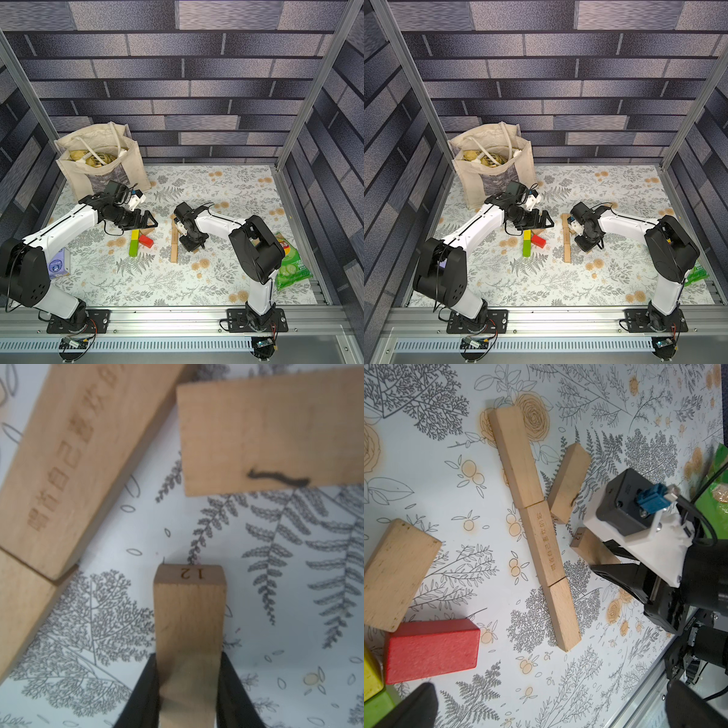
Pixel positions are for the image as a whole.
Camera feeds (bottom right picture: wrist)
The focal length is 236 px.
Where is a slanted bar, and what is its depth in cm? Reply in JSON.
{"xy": [570, 483], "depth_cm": 23.9}
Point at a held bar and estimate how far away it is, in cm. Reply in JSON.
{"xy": [587, 546], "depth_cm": 26.4}
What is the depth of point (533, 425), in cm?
22.2
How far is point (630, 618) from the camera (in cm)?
34.6
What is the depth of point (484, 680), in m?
0.213
